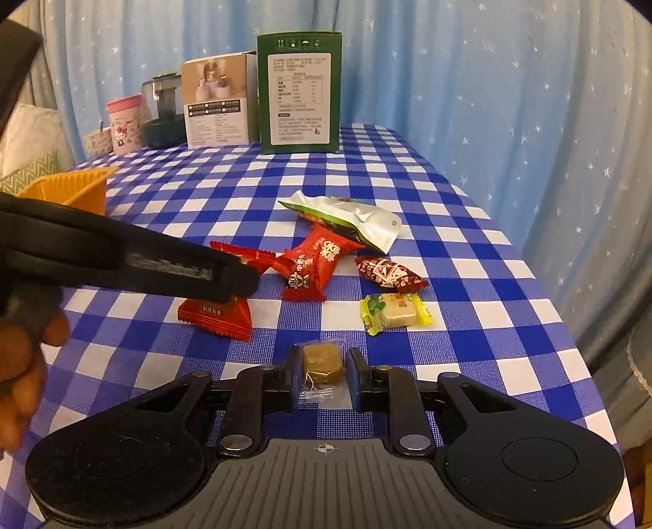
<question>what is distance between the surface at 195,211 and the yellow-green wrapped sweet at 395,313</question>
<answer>25.0 centimeters.</answer>
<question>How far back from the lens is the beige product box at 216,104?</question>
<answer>47.5 centimeters.</answer>
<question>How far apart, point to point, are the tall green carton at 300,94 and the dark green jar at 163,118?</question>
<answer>35.4 centimeters.</answer>
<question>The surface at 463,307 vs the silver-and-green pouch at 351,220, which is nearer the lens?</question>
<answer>The surface at 463,307.</answer>
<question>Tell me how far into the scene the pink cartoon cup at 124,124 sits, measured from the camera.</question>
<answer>52.4 centimeters.</answer>
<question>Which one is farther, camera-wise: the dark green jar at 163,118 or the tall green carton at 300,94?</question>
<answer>The dark green jar.</answer>
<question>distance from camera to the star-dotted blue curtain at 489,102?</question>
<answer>58.0 centimeters.</answer>
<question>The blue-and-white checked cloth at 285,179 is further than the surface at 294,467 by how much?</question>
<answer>32.5 centimeters.</answer>
